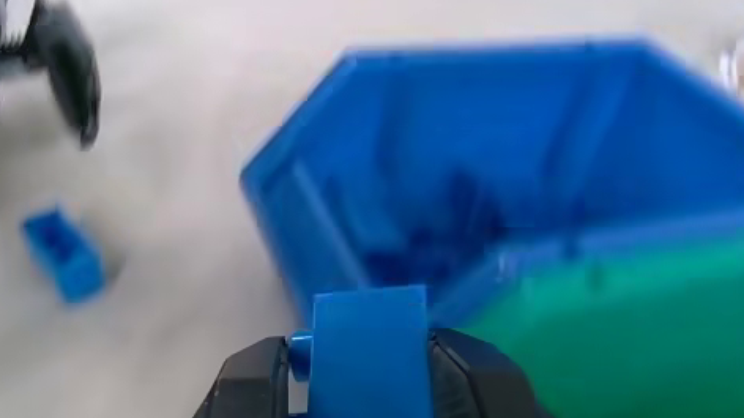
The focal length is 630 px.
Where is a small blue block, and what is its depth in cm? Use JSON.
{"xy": [65, 254], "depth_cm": 23.4}
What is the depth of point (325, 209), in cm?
21.7
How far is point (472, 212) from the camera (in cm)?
27.8
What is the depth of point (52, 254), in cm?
22.9
